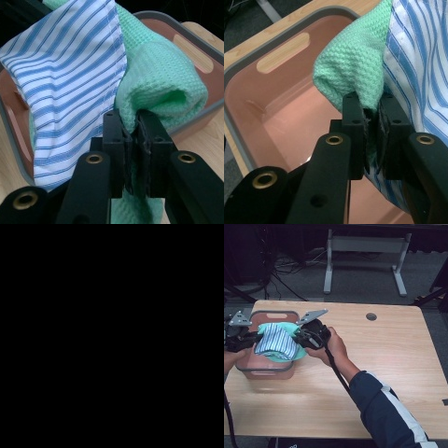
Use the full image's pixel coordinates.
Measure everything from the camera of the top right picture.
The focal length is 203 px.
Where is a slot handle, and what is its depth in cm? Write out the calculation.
Position in the image: (283, 52)
Endpoints: (258, 70), (309, 35)
Size in pixels = sqrt((309 - 258)^2 + (70 - 35)^2) = 62 px
True size ≈ 8.3 cm
Depth = focal length * true size / size in pixels = 203 * 8.3 / 62 = 27.2 cm
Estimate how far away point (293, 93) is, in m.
0.316
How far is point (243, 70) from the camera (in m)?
0.254
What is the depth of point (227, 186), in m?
0.991
